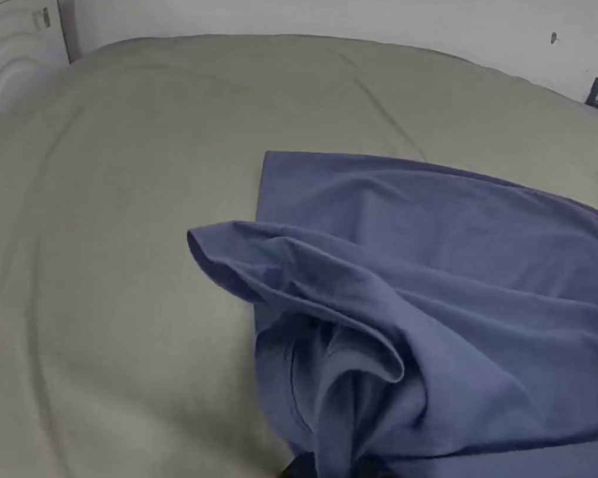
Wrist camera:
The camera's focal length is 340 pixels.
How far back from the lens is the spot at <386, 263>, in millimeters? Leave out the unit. 193
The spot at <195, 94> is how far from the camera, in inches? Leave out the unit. 17.7
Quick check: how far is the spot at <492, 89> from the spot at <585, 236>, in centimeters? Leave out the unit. 52.6
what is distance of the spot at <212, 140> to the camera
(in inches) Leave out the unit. 13.4
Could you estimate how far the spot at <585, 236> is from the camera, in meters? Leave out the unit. 0.233
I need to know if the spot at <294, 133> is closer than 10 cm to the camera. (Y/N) N
